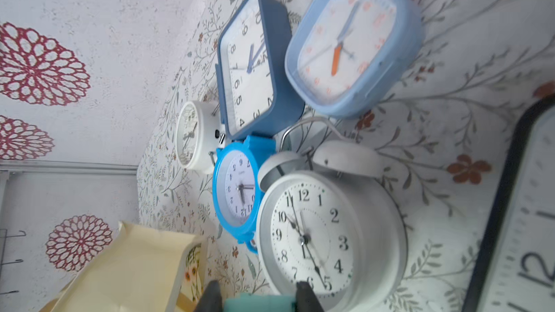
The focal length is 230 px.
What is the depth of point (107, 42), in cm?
50.2
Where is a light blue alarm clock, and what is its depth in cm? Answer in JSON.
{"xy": [355, 45], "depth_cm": 17.5}
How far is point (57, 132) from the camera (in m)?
0.671
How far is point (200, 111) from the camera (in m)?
0.333
